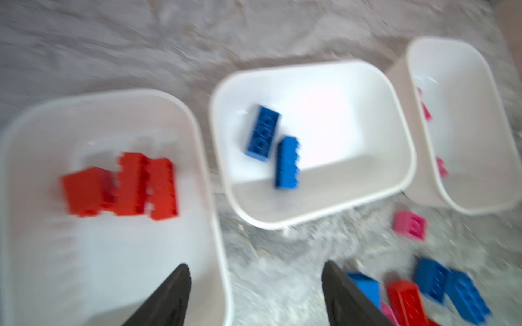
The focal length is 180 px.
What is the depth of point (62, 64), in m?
0.234
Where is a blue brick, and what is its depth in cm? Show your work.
Pixel: (258, 150)
Opposite edges: (253, 130), (273, 137)
Span in the image = √((273 − 253)² + (137 − 130)²) = 21 px
Actual span ≈ 2.8 cm
Depth = focal length × actual span / span in the image = 180 × 2.8 / 21 = 24.0 cm
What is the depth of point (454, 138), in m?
0.333
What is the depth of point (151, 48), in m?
0.259
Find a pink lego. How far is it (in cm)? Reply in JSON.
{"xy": [410, 224], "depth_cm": 26.7}
